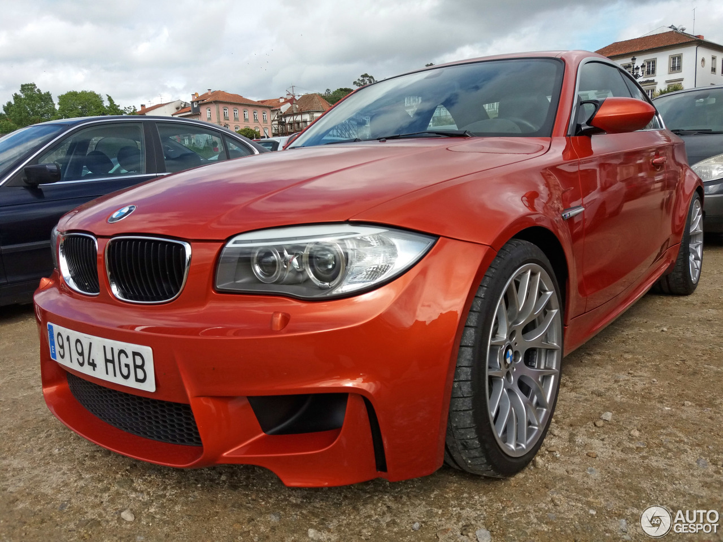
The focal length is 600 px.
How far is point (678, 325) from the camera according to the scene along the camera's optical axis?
324cm

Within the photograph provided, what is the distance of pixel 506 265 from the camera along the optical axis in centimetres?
166

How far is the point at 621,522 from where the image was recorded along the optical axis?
1580 millimetres

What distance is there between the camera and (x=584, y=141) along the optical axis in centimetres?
233

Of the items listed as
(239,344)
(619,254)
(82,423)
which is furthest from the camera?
(619,254)

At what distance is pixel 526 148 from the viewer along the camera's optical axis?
2.12 metres

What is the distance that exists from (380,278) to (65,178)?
3.58 m

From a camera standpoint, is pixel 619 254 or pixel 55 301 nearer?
pixel 55 301

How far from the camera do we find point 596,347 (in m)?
2.94

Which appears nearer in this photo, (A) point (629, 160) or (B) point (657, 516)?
(B) point (657, 516)

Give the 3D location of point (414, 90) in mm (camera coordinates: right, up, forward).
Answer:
(250, 853, 2814)

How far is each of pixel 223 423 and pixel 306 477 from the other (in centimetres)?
25

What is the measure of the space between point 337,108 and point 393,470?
2239 mm

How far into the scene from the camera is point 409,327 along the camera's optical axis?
142 centimetres

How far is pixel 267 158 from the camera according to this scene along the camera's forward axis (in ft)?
7.60

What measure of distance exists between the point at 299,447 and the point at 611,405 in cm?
136

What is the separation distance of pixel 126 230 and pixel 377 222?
2.45 ft

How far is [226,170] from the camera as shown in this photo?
211 centimetres

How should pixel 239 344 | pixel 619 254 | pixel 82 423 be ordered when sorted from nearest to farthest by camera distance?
pixel 239 344
pixel 82 423
pixel 619 254

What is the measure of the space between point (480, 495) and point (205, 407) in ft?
2.75

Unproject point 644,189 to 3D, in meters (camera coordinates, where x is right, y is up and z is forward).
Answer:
(1.29, 0.37, 2.71)

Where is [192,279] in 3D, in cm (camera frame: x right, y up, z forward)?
(-43, -2, 152)

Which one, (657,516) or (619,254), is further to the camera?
(619,254)
